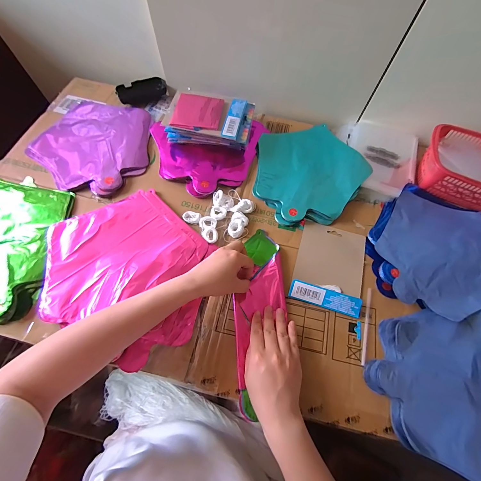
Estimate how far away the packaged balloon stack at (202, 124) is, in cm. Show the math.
Edge pixels: (163, 117), (251, 127)
Real size ≈ 18.3 cm
Size in the image = √((251 − 163)² + (127 − 117)²) = 89 px
Focal length ≈ 250 px
Distance = focal length × real size / size in the image = 250 × 18.3 / 89 = 51.4 cm
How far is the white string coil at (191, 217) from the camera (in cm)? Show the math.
Edge pixels: (181, 216), (201, 216)
Real size ≈ 3.6 cm
Size in the image = 201 − 181 = 20 px
Distance = focal length × real size / size in the image = 250 × 3.6 / 20 = 45.0 cm
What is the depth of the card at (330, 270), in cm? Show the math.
Edge pixels: (342, 230), (322, 307)
Real size ≈ 13.6 cm
Size in the image = √((342 − 322)² + (307 − 230)²) = 80 px
Distance = focal length × real size / size in the image = 250 × 13.6 / 80 = 42.5 cm
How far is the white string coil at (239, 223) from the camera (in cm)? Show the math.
Edge pixels: (241, 212), (232, 237)
Real size ≈ 4.9 cm
Size in the image = √((241 − 232)² + (237 − 212)²) = 27 px
Distance = focal length × real size / size in the image = 250 × 4.9 / 27 = 45.4 cm
